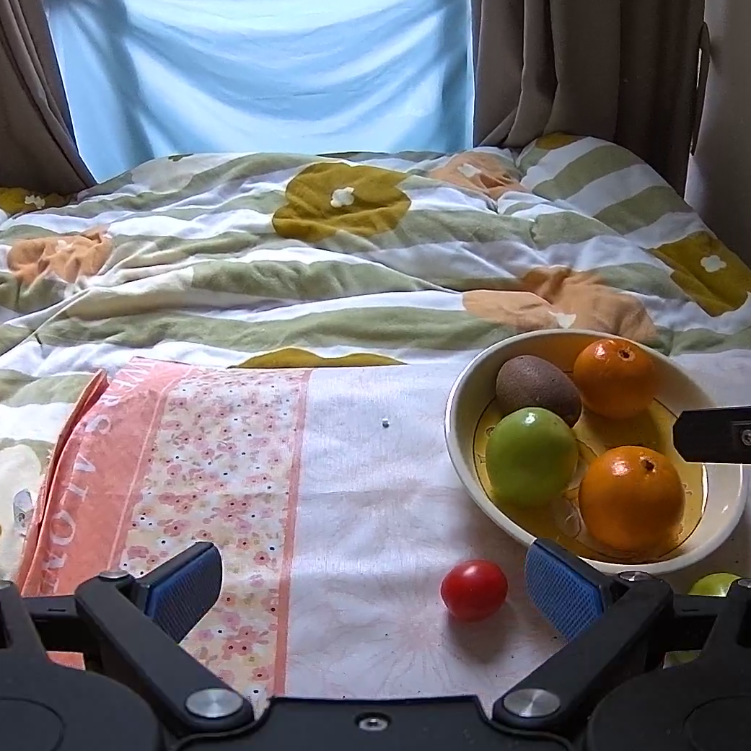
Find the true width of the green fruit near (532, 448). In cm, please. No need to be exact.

Looks like 5 centimetres.

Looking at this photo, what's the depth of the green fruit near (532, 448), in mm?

About 281 millimetres.

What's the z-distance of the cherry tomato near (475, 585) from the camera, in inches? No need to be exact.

It's roughly 10 inches from the lens.

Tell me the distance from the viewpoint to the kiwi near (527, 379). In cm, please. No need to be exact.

It's roughly 33 centimetres from the lens.

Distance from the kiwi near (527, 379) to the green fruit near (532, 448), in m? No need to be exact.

About 0.07 metres.

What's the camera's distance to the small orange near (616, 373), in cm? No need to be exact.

33 centimetres or so.

